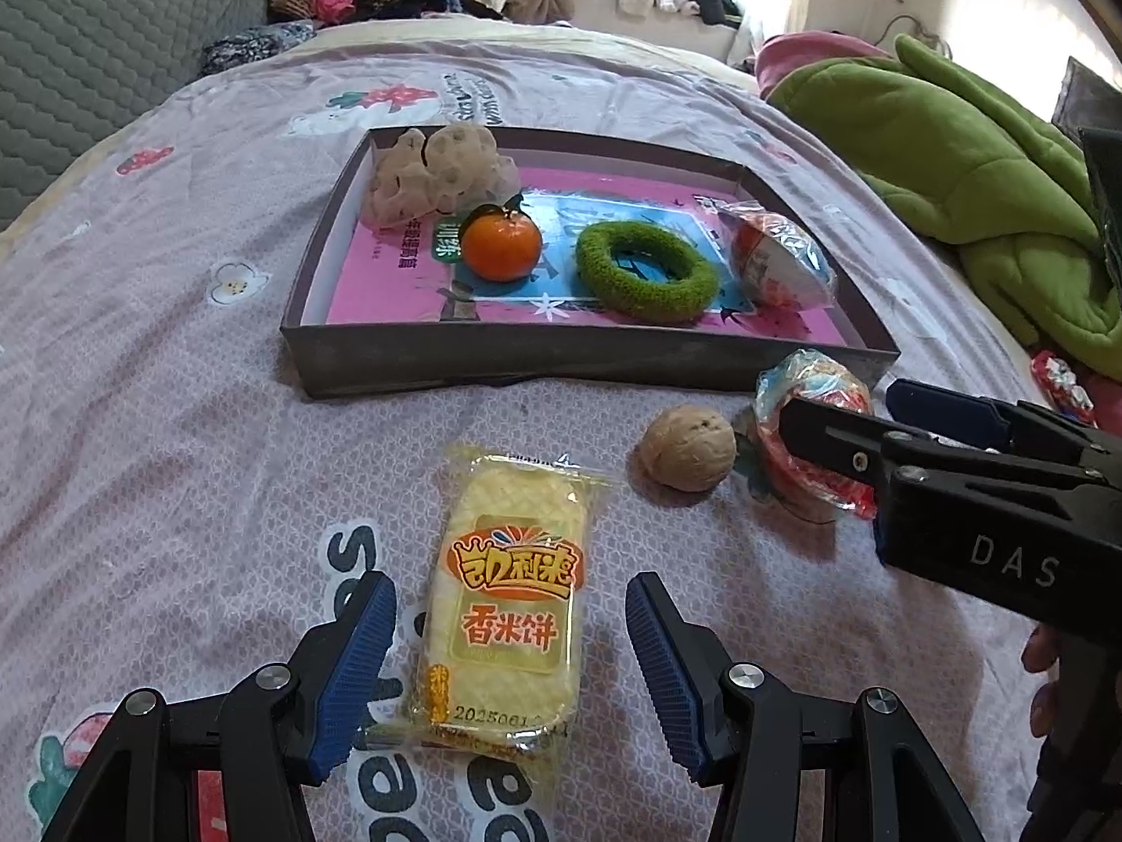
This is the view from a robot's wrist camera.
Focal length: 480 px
Input: In a swap of the beige scrunchie and the wrapped egg toy, is the wrapped egg toy's trip across the image toward the left or right?
Output: left
Input: If both were the same real size, which would look smaller in the photo: the yellow rice-cracker packet located at column 508, row 609 or the beige scrunchie?
Output: the beige scrunchie
Input: If you cut out the beige scrunchie and the walnut and pasted them in a row reversing their left-to-right order, which would be leftmost, the beige scrunchie or the walnut?
Output: the walnut
Input: If you rotated the image a half turn, which side of the wrapped egg toy would the yellow rice-cracker packet located at column 508, row 609 be on, right or left?
Output: right
Input: If image x increased to the left instead, would the x of the yellow rice-cracker packet located at column 508, row 609 minus the x of the walnut be negative or positive?
Output: positive
Input: Sorting objects by depth in ascending order, with depth measured from the camera, which comes last, the yellow rice-cracker packet located at column 508, row 609 or the beige scrunchie?
Output: the beige scrunchie
